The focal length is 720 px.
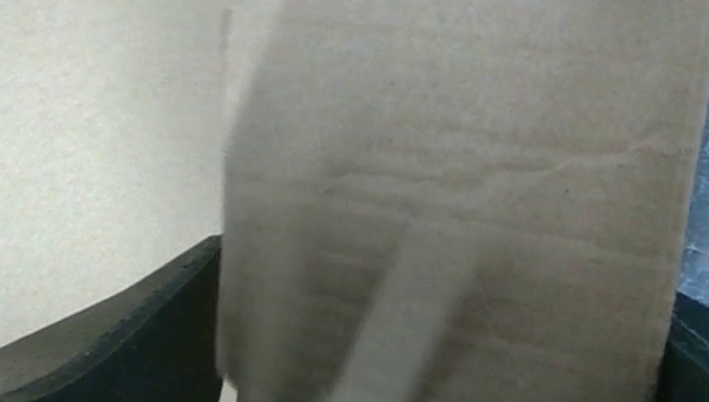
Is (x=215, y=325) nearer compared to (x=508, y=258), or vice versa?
(x=508, y=258)

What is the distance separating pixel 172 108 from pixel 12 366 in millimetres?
81

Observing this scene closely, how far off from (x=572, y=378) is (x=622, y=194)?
0.083 ft

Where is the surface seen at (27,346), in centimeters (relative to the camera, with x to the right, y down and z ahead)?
(-4.0, 1.8, 9.2)

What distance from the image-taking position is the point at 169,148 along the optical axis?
0.158 meters

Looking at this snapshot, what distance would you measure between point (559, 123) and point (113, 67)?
104mm

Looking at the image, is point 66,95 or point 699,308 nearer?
point 699,308

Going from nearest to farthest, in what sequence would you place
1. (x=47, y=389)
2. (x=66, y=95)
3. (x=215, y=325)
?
(x=47, y=389)
(x=215, y=325)
(x=66, y=95)

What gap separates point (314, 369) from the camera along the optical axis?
109 millimetres

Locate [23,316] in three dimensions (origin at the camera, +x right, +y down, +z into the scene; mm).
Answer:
(-77, 27, 174)

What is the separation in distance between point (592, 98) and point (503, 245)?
0.022 m

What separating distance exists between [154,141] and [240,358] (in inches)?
2.35

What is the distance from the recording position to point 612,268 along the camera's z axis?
0.089 meters

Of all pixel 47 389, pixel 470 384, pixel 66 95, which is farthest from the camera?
pixel 66 95

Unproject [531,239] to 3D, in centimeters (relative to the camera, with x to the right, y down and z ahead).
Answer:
(2.3, 0.5, 9.1)

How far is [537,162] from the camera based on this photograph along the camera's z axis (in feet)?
0.291

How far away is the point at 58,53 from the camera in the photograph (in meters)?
0.156

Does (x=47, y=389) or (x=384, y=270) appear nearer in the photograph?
(x=47, y=389)

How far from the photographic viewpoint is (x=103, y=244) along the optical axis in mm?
166

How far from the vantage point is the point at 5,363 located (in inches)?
3.37

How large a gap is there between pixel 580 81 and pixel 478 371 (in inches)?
1.61

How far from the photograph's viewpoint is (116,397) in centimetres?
8.9

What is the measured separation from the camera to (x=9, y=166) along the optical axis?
16.5cm
